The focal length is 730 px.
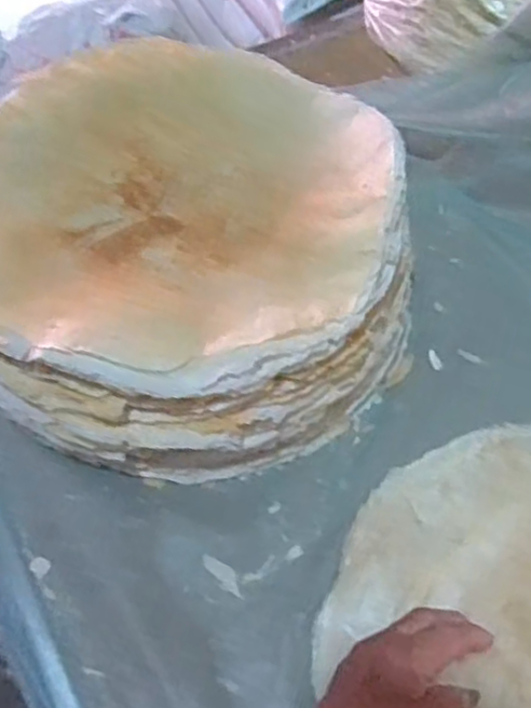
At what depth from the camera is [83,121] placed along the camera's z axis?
24.07 inches

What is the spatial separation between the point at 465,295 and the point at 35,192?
38.7cm

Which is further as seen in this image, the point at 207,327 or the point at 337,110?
the point at 337,110

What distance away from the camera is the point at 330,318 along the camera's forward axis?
19.31 inches

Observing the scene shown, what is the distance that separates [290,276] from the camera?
0.516 metres

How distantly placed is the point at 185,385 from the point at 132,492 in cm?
14.0

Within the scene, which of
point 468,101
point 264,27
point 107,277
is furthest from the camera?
point 264,27

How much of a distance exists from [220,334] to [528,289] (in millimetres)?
346

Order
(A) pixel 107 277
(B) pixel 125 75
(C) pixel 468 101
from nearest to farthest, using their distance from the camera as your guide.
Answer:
(A) pixel 107 277 → (B) pixel 125 75 → (C) pixel 468 101

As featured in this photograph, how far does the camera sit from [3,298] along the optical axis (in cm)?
48.7

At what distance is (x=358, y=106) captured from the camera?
0.608m

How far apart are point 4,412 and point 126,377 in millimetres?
164

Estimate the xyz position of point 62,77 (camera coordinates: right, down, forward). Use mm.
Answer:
(-180, -245, 626)

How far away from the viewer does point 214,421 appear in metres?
0.501

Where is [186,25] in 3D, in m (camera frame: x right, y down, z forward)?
(-0.185, -0.768, 1.658)

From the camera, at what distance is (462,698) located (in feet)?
1.523

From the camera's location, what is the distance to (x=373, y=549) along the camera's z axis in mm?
533

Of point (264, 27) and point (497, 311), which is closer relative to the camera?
point (497, 311)

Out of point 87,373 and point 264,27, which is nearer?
point 87,373

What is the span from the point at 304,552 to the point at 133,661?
0.140 metres

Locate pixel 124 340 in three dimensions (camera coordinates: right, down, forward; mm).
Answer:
(-90, -9, 465)

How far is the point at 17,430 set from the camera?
575 mm

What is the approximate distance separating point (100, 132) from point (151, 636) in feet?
1.307
